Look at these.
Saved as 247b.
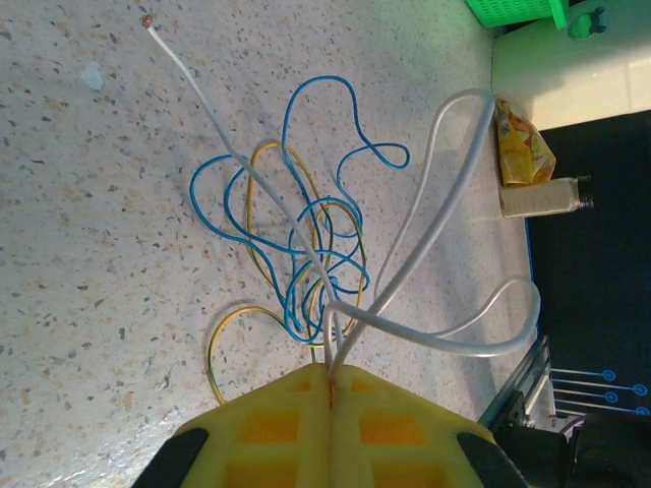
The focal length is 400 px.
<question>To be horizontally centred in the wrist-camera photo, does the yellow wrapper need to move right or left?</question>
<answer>Left.</answer>
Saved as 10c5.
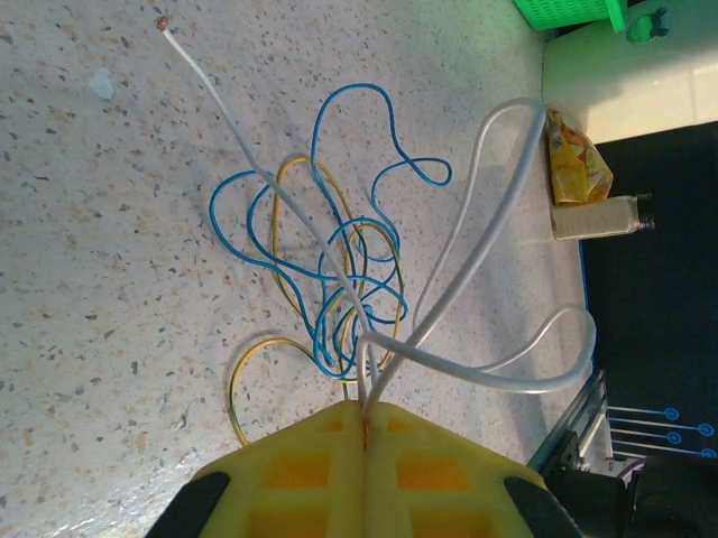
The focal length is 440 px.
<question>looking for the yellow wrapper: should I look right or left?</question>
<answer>Right.</answer>
